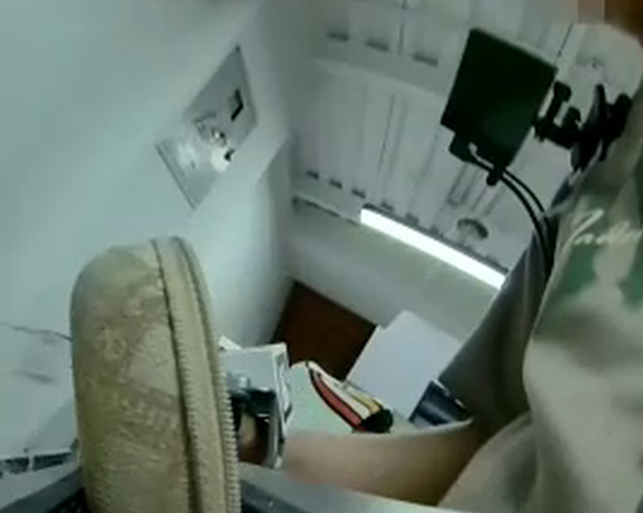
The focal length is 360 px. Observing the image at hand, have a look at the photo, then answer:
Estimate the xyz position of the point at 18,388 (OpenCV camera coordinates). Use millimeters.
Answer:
(-1082, 508, 969)

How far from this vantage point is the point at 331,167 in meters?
3.28

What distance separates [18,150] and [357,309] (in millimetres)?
4491

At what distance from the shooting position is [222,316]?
3.27 meters

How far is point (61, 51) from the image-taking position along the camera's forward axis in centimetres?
84.6

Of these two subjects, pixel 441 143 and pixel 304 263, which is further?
pixel 304 263

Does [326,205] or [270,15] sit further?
[326,205]

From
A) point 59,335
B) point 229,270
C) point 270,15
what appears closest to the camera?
point 59,335

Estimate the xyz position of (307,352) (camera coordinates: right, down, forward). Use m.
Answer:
(-0.166, 1.417, 5.496)

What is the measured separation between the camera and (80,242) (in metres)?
1.01

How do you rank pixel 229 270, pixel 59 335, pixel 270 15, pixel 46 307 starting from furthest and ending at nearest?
1. pixel 229 270
2. pixel 270 15
3. pixel 59 335
4. pixel 46 307

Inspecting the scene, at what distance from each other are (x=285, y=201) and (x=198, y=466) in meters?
3.46

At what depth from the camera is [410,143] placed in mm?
2620

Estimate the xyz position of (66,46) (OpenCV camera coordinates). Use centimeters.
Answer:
(-70.5, -68.7, 85.5)

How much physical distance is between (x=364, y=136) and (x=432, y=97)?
2.687ft

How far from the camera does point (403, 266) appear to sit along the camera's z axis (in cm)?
382.7

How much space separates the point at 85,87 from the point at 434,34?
5.495 feet

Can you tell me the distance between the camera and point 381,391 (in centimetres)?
530.7

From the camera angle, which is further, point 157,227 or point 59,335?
point 157,227

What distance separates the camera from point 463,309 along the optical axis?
12.248ft

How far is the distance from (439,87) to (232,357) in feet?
6.76

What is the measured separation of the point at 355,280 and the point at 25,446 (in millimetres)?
3466

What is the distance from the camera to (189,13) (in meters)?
1.30
